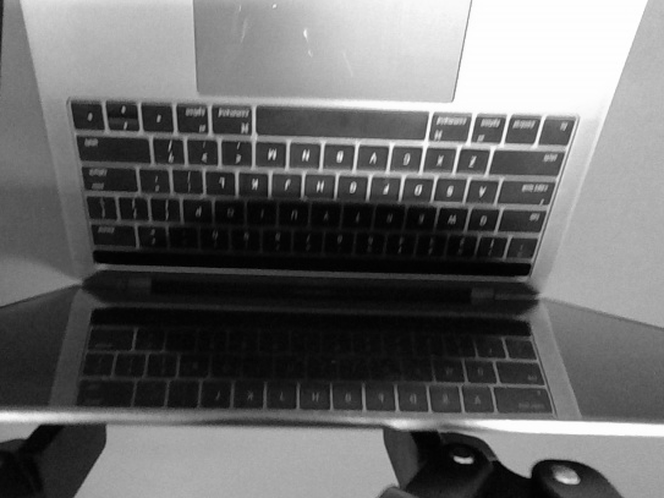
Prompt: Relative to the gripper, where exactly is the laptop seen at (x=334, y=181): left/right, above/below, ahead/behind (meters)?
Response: 0.043 metres to the right, 0.069 metres up and 0.111 metres forward in the hand's frame.

